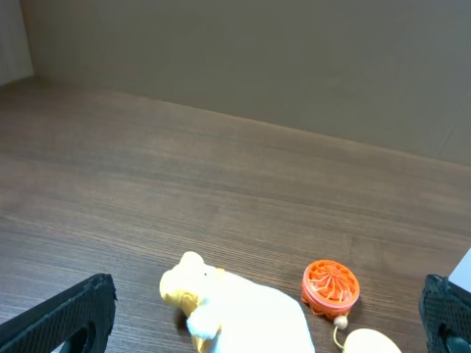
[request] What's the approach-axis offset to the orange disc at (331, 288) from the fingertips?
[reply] Roughly 0.140 meters
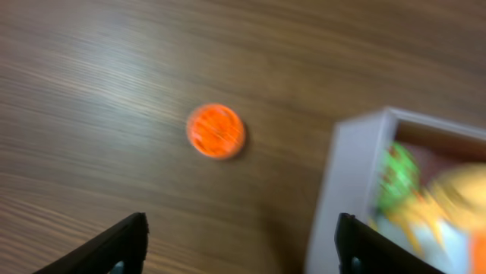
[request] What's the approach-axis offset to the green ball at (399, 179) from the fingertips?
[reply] Roughly 0.097 meters
